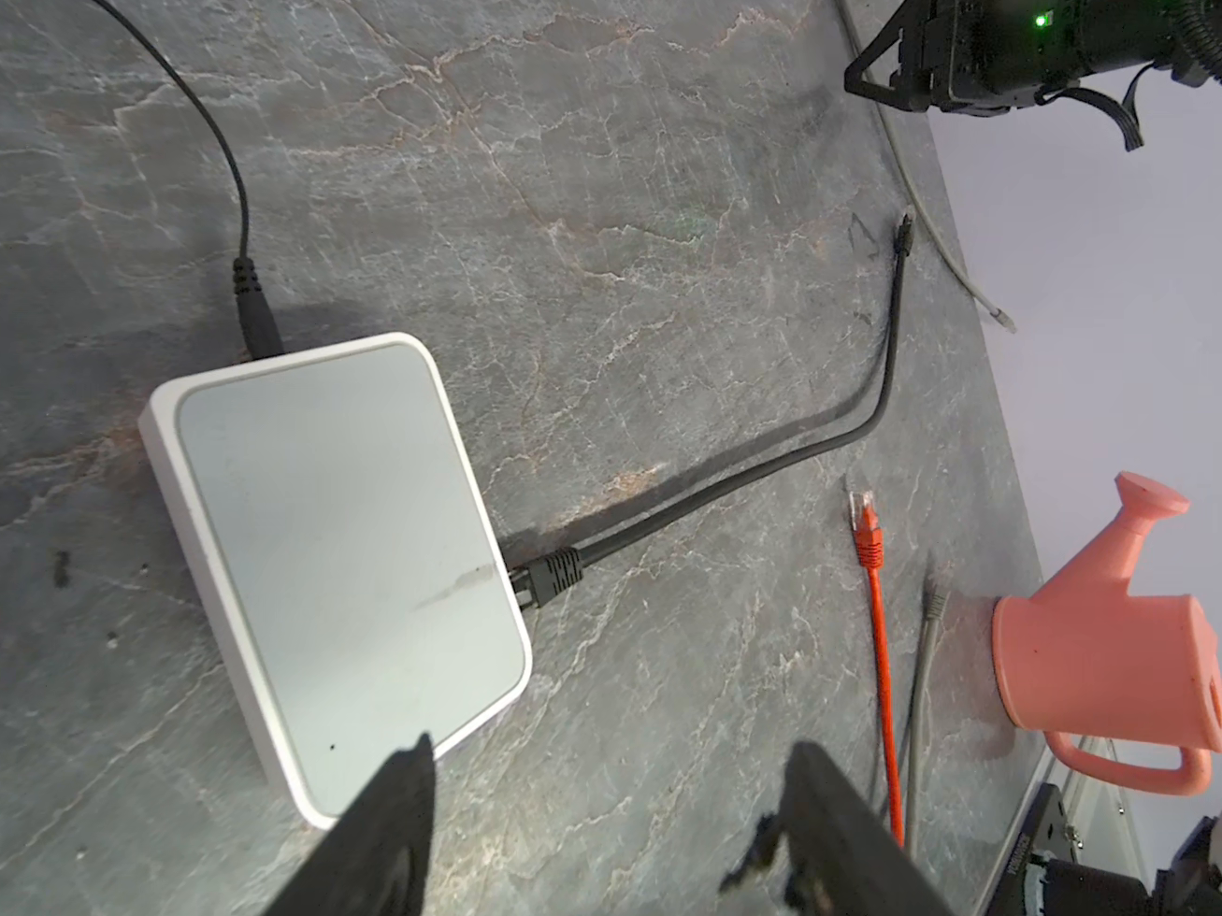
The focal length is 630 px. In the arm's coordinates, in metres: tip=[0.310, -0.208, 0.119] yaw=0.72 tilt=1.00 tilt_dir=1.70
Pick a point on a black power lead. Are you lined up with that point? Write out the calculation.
Black power lead: pixel (550, 573)
Where the gripper would land, going straight down: (362, 736)
Error right in the picture: about 0.060 m
Error up in the picture: about 0.041 m
Picture right, in the arm's axes = (cos(yaw), sin(yaw)) = (cos(0.72), sin(0.72)) = (0.752, 0.659)
Picture up, in the arm's axes = (-sin(yaw), cos(yaw)) = (-0.659, 0.752)
Move = error right * picture right + error up * picture up = 0.060 * (0.752, 0.659) + 0.041 * (-0.659, 0.752) = (0.018, 0.070) m
Goal = tip + move = (0.310, -0.208) + (0.018, 0.070) = (0.328, -0.138) m
Distance to move = sqrt(0.018^2 + 0.070^2) = 0.072 m
Lined up (within 0.02 m)? 0.072 >= 0.02, so no
